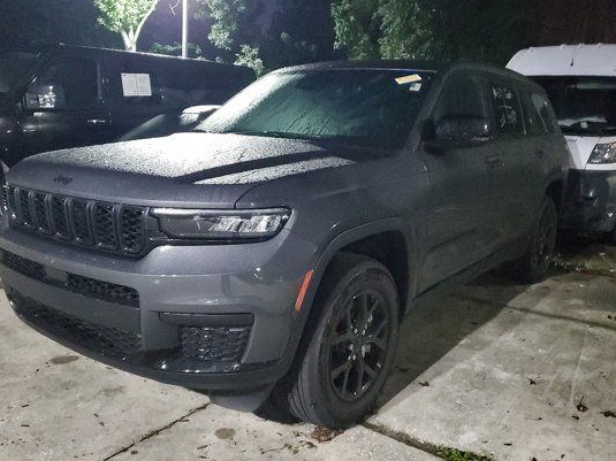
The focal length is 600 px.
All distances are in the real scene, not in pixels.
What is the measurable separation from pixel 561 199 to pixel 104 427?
4.37 meters

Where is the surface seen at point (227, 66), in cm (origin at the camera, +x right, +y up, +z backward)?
(-116, 237, -871)

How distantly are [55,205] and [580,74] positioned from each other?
6267 mm

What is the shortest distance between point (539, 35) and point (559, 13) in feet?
2.04

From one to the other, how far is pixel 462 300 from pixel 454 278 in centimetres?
116

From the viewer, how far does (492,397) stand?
3209 millimetres

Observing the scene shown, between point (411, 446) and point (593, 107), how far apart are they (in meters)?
5.56

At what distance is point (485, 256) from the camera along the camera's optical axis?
13.3ft

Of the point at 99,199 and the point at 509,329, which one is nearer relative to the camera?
the point at 99,199

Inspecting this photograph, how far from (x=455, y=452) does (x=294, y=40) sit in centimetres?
4232

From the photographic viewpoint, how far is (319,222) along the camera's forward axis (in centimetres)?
247

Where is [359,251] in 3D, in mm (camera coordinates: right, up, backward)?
(252, -101, -2940)

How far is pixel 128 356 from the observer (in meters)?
2.43

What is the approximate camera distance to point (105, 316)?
241 centimetres

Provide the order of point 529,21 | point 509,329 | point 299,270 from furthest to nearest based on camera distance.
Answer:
1. point 529,21
2. point 509,329
3. point 299,270

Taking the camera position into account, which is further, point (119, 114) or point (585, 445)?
point (119, 114)

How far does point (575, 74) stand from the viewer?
7.03 meters

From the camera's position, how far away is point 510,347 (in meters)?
3.88

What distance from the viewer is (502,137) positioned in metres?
4.20

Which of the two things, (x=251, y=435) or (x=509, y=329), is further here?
(x=509, y=329)

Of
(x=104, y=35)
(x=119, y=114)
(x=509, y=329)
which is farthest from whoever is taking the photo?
(x=104, y=35)

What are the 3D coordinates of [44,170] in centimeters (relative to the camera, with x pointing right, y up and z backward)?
(-125, 28, -283)

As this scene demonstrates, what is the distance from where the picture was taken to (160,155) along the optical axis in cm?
291
